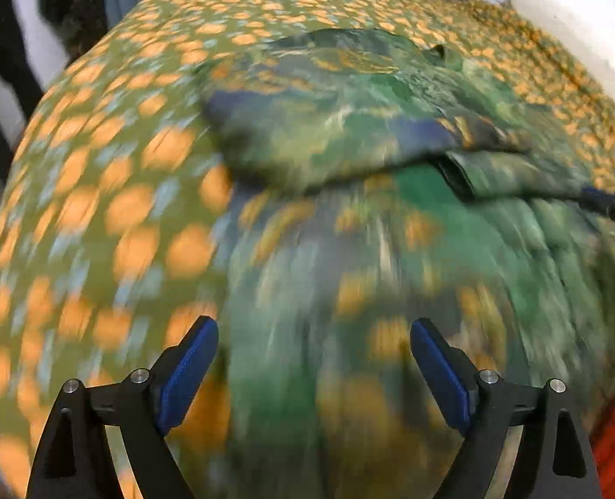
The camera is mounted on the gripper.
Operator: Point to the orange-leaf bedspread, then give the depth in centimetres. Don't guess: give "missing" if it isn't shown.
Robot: (109, 185), 16.8cm
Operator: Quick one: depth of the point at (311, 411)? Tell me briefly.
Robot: Depth: 11.7cm.
